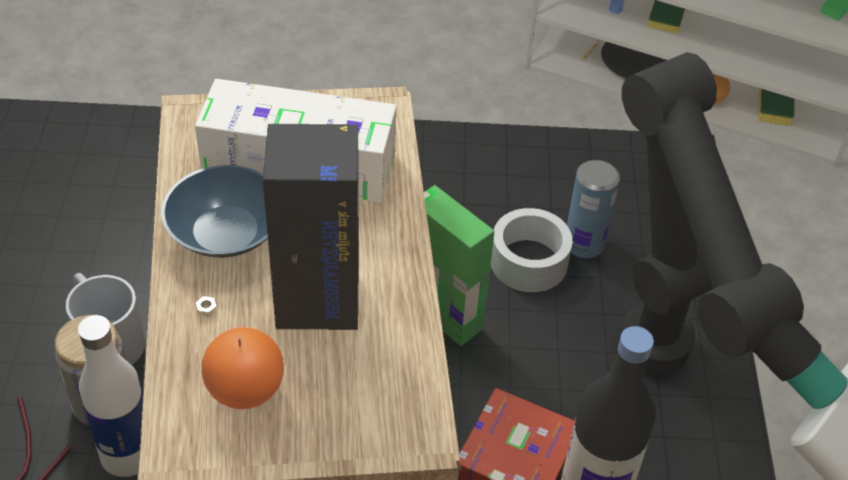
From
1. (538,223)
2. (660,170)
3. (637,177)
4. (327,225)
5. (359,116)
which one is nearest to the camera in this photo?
(327,225)

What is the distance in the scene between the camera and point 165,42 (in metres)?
2.845

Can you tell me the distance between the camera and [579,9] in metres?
2.739

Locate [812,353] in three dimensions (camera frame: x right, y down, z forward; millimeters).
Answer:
(363, 106, 1150)

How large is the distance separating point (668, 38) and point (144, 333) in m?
1.577

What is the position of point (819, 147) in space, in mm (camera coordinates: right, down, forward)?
(861, -201, 2678)

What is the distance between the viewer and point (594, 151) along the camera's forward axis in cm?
173.1

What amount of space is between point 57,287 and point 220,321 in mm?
488

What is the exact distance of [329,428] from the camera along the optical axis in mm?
1054

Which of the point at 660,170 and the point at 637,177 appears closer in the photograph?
the point at 660,170

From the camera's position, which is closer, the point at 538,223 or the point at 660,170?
the point at 660,170

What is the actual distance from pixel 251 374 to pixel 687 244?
558 millimetres

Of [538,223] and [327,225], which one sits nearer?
[327,225]

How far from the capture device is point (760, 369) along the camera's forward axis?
90.12 inches

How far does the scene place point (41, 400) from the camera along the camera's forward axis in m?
1.421

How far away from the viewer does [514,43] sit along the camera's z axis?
289.1 centimetres

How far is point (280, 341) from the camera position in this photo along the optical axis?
1113mm

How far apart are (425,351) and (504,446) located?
300 mm

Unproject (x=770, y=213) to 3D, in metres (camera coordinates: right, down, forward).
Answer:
(0.720, -0.055, 2.556)

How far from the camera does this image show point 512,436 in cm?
137.7

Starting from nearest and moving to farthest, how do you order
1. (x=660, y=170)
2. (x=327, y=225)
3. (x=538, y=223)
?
(x=327, y=225) → (x=660, y=170) → (x=538, y=223)

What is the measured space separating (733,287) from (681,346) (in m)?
0.325

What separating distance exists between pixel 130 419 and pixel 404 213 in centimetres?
36.5
